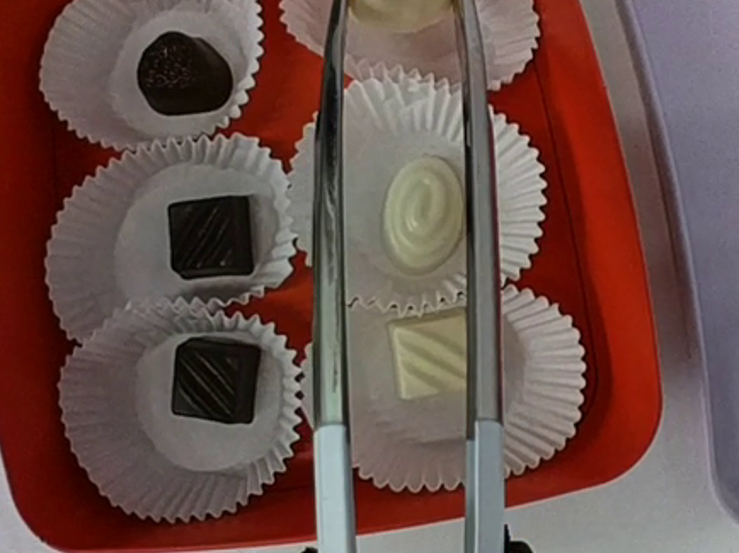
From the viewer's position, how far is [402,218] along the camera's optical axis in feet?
0.60

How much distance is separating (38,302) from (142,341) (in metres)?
0.04

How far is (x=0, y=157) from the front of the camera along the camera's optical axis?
0.533 feet

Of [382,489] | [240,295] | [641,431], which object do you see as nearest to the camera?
[641,431]

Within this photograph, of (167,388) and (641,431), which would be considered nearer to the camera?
(641,431)

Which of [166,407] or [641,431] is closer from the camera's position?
[641,431]

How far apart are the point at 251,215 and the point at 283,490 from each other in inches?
3.61

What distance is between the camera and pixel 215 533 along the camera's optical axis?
14.9 centimetres

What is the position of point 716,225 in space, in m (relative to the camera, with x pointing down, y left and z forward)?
(-0.019, -0.128, 0.190)

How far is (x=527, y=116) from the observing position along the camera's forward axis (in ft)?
0.62

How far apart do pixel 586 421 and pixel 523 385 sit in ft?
0.08

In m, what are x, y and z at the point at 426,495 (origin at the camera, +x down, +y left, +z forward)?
(0.062, -0.016, 0.158)

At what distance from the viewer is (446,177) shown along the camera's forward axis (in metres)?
0.18

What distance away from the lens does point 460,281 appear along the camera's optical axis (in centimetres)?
17.9

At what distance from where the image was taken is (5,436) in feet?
0.47

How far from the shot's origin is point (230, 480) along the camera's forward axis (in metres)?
0.18

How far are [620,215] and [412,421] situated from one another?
0.305 feet

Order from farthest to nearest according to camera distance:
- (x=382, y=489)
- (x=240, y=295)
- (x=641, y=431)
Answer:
1. (x=240, y=295)
2. (x=382, y=489)
3. (x=641, y=431)

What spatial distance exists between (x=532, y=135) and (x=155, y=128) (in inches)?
5.26

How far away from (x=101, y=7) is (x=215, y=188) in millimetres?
81

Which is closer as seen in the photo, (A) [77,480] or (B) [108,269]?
(A) [77,480]

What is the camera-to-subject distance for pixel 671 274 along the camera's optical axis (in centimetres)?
19.1

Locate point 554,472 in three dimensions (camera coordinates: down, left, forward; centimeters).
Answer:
(5.5, -5.1, 15.2)
